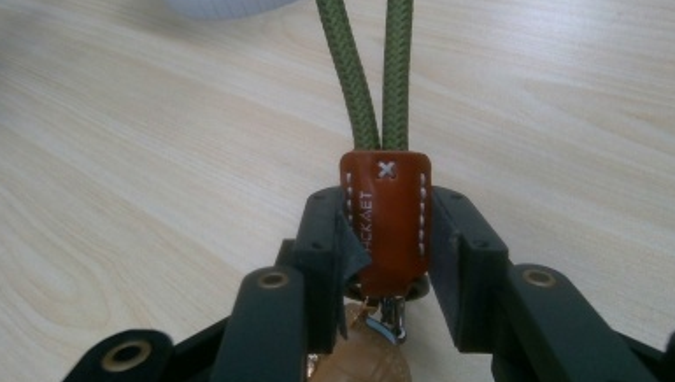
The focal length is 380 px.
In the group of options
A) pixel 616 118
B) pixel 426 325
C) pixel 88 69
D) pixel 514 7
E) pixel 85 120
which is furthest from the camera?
pixel 88 69

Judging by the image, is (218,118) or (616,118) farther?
(218,118)

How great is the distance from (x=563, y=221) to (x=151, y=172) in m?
0.198

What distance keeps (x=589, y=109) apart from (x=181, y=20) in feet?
0.870

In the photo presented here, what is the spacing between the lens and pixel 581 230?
0.145 meters

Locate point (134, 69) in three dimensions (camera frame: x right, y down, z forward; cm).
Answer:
(-13.4, -8.1, 25.6)

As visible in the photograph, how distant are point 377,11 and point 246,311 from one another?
22.5 cm

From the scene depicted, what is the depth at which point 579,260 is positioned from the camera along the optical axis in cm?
14.0

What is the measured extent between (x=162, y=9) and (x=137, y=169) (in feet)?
0.488

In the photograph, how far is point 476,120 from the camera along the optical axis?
18.1 centimetres

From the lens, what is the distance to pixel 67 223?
0.650ft

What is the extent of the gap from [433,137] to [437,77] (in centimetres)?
4.0

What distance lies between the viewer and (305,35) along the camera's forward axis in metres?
0.239

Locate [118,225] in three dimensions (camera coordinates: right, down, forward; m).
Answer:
(-0.108, 0.017, 0.192)

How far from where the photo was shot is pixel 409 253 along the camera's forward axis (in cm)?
8.9

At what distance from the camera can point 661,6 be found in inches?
7.65

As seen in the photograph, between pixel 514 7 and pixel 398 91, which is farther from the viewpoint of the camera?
pixel 514 7

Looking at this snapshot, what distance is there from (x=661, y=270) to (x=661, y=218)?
2.2 cm

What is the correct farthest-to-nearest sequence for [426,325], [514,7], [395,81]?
[514,7]
[426,325]
[395,81]

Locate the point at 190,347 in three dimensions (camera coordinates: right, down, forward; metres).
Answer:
(-0.024, 0.026, 0.063)

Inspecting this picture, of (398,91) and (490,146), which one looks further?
(490,146)

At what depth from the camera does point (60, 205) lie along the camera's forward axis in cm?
20.5

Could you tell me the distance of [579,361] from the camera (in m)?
0.048
